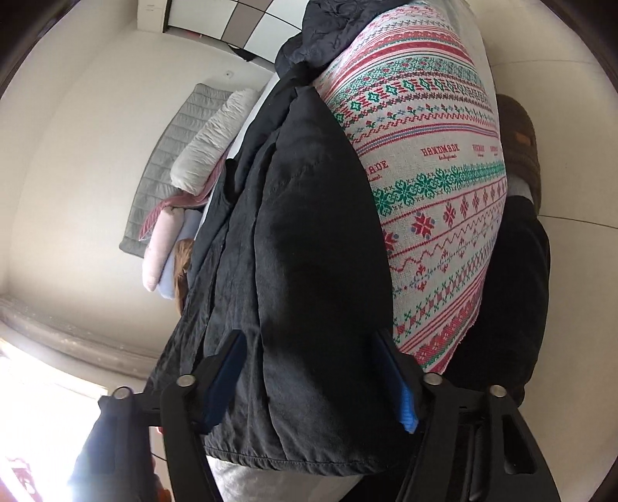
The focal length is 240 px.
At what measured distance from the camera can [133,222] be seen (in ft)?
5.22

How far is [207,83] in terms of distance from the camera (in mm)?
1690

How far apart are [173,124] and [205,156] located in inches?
31.37

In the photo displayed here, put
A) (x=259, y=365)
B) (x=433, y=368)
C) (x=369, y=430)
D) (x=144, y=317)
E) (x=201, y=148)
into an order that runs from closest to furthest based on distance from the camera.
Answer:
1. (x=369, y=430)
2. (x=259, y=365)
3. (x=433, y=368)
4. (x=201, y=148)
5. (x=144, y=317)

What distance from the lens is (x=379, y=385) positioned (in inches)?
3.71

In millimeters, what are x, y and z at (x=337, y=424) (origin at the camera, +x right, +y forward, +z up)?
(12, 84, -65)

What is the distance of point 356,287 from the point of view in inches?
4.66

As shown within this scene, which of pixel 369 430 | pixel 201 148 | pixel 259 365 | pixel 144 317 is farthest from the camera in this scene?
pixel 144 317

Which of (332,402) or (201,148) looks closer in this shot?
(332,402)

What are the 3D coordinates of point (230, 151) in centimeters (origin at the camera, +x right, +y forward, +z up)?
(-51.7, 136.9, 77.1)

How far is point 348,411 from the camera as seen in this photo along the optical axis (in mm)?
87

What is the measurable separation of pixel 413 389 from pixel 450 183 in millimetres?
151

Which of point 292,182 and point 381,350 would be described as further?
point 292,182

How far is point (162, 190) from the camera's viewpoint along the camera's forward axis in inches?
65.63

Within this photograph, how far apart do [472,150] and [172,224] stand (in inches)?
61.36

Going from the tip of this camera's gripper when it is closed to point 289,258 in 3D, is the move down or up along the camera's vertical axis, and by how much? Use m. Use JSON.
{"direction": "up", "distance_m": 0.042}

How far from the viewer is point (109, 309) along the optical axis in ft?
5.20

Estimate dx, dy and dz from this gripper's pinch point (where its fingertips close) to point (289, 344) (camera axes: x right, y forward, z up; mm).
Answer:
(-10, -21, 1)

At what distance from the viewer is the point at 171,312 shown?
73.87 inches

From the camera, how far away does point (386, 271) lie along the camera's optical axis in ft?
0.42

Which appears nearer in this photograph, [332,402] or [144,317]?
[332,402]

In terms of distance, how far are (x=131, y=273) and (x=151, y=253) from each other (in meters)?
0.65

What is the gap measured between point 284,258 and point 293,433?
0.294ft

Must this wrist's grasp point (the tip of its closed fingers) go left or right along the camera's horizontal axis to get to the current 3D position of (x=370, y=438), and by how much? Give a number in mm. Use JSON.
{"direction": "right", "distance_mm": 25}

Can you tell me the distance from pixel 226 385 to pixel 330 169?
13.1 centimetres

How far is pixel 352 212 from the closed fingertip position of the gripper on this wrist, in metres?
0.07

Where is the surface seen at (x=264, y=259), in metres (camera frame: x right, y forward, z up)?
(-0.026, 0.138, 0.006)
